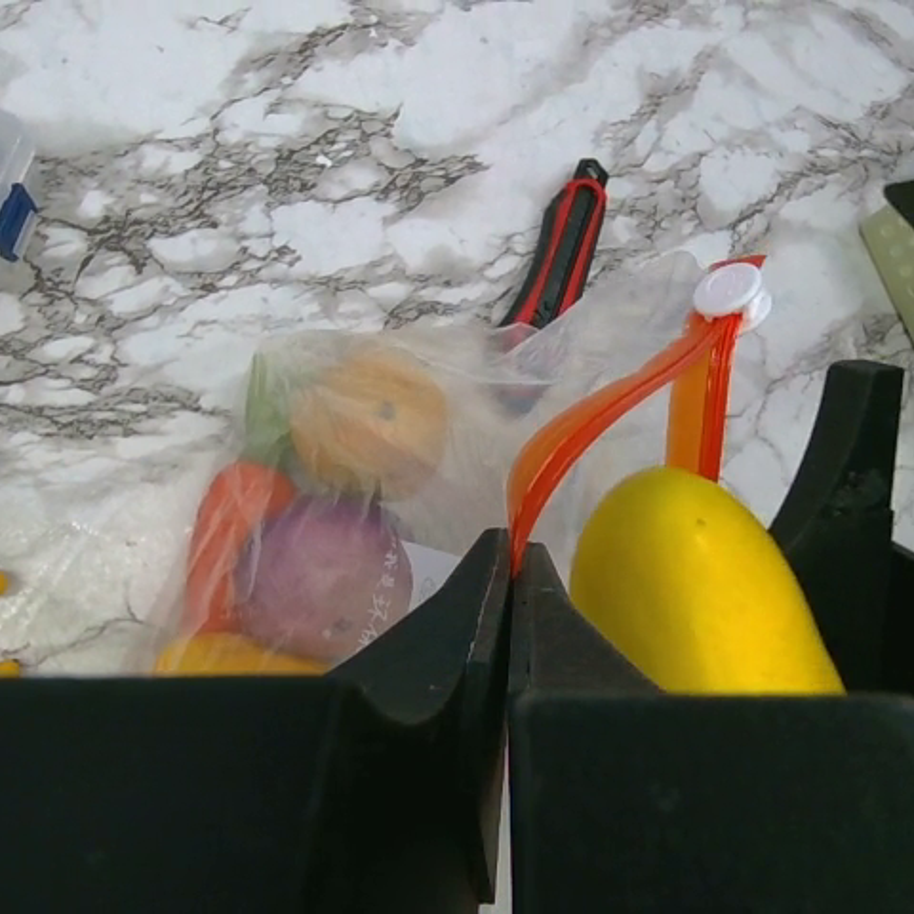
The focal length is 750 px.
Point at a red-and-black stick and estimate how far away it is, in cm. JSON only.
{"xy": [556, 248], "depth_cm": 41.6}
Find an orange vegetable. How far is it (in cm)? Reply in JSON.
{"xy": [223, 543], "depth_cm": 33.4}
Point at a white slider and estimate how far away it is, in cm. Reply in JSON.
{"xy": [732, 292], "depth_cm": 16.3}
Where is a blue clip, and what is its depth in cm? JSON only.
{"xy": [12, 221], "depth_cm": 30.5}
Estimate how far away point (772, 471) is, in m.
0.46
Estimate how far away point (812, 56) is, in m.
0.53
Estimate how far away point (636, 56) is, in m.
0.48
